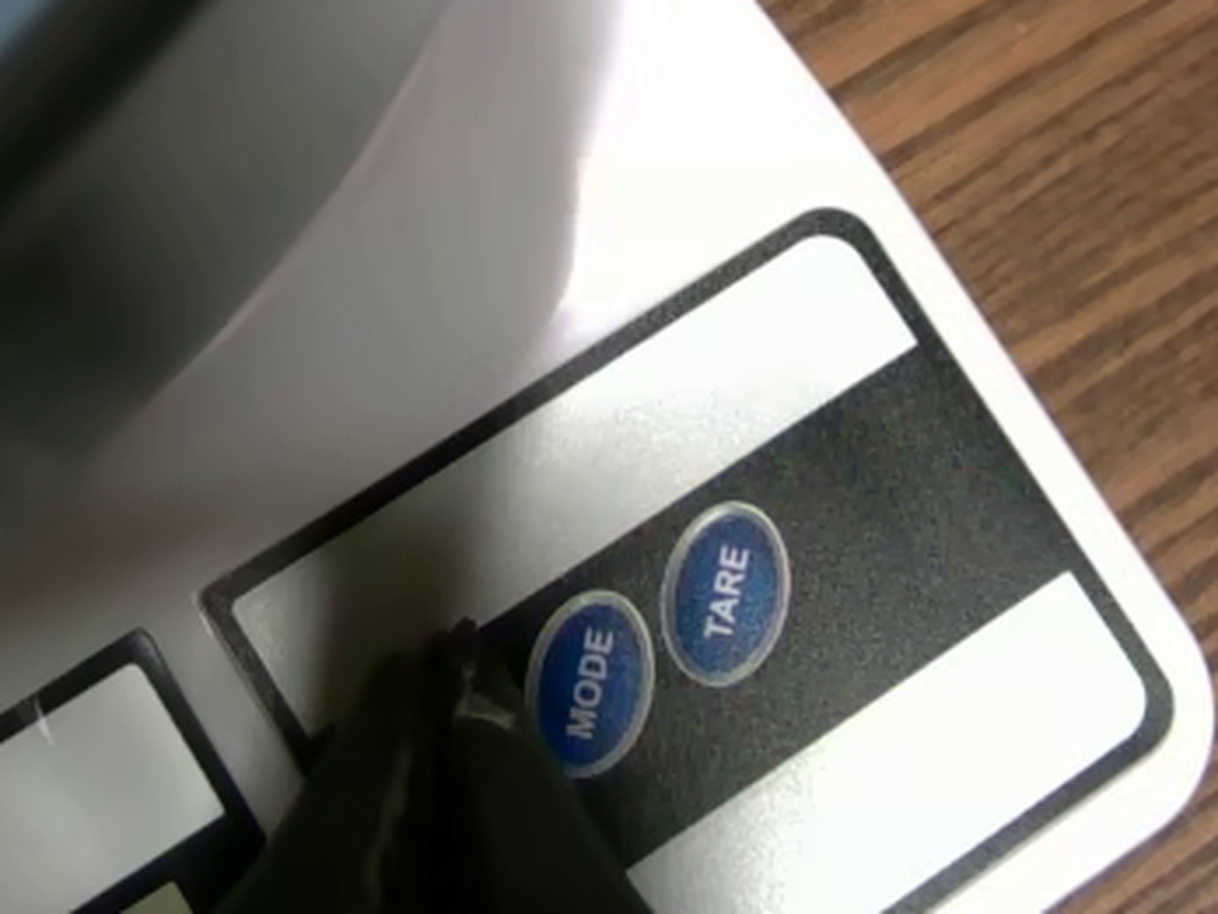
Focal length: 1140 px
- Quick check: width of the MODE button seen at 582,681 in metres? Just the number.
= 0.010
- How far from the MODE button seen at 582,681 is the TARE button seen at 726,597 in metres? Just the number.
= 0.015
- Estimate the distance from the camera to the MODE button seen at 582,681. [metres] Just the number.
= 0.099
